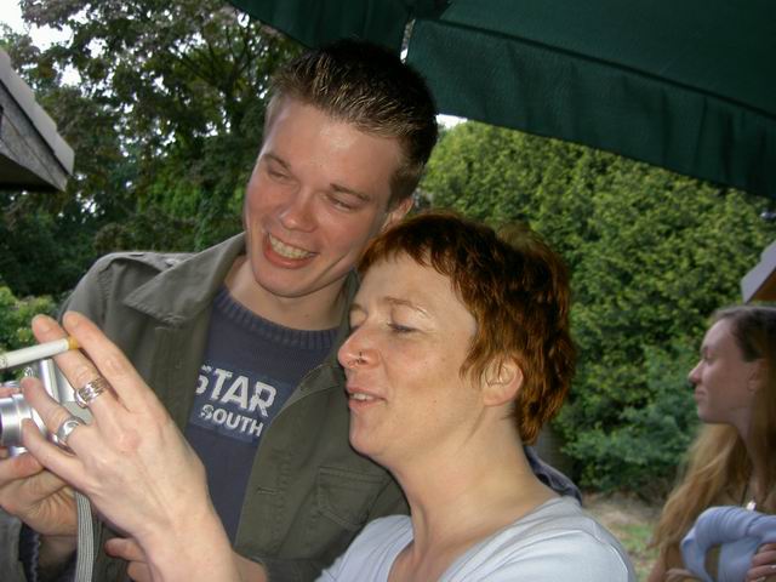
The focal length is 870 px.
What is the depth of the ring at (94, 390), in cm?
56.5
